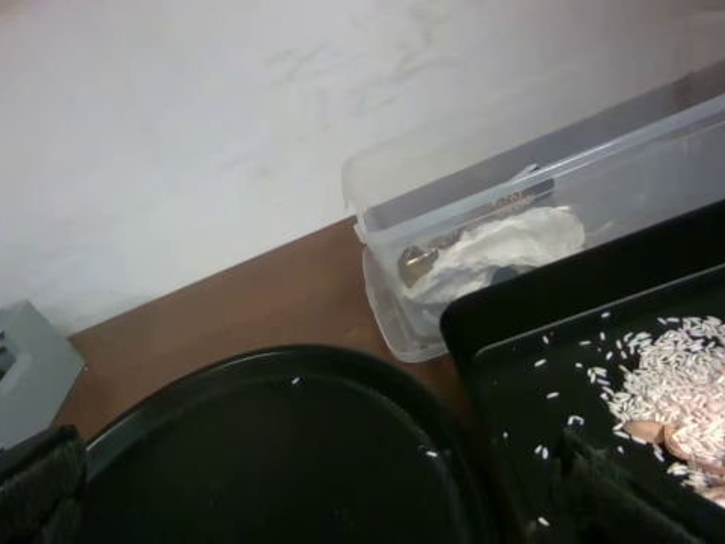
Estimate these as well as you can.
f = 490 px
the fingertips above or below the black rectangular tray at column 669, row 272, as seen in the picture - Below.
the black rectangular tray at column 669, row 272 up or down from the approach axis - Down.
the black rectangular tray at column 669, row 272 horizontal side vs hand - Right.
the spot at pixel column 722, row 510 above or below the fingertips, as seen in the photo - Below.
